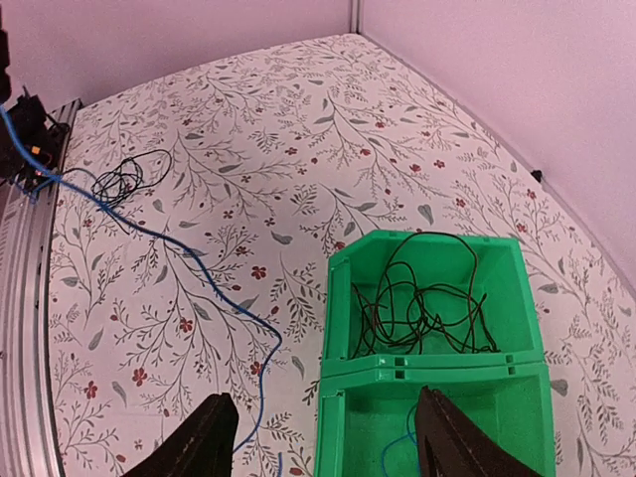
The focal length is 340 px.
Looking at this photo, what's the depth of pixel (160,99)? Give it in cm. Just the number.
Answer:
58.3
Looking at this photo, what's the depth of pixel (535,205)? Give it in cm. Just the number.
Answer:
41.2
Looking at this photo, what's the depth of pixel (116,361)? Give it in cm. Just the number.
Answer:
29.3
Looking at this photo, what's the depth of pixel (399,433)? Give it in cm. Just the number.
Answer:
25.6
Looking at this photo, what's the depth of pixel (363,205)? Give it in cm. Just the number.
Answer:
41.1
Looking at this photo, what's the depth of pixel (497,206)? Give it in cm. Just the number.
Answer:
41.0
